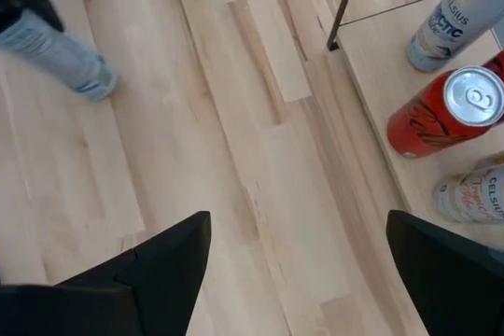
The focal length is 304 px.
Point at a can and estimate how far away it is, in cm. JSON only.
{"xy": [66, 56], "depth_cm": 32.7}
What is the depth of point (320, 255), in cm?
39.7
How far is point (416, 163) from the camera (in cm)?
37.3
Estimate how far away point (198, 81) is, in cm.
43.1
